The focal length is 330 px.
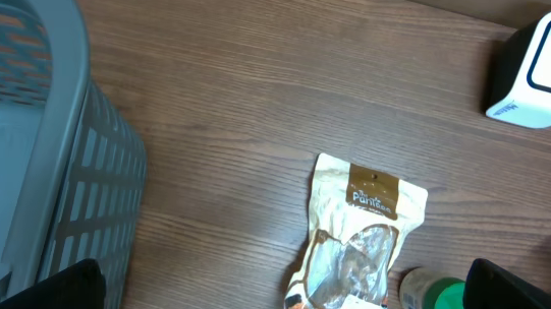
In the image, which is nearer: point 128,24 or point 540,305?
point 540,305

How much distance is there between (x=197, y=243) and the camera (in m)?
0.417

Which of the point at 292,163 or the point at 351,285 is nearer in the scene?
the point at 351,285

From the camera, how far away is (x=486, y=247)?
44.3cm

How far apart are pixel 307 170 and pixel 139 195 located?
8.41 inches

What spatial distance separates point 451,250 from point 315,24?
36.1cm

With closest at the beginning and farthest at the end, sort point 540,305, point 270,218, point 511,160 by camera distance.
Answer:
1. point 540,305
2. point 270,218
3. point 511,160

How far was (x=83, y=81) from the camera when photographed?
0.158 metres

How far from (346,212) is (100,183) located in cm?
27.5

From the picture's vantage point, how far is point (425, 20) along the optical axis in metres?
0.487

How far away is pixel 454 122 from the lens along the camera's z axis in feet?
1.531

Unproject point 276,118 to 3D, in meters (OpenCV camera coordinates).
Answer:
(0.001, -0.049, 0.450)

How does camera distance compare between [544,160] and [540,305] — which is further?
[544,160]

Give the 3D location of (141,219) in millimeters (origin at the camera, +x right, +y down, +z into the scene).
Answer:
(-173, 83, 417)

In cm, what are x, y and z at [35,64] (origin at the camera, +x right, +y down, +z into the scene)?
(-19.6, -7.3, 26.3)

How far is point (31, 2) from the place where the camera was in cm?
15.5

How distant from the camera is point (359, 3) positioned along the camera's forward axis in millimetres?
485

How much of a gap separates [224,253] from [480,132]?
1.272 ft

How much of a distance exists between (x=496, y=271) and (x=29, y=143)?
0.482 m

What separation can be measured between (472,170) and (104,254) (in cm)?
46.1

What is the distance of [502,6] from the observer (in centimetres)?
46.3

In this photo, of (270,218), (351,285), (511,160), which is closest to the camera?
(351,285)

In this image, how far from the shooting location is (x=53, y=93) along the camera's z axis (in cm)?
15.5
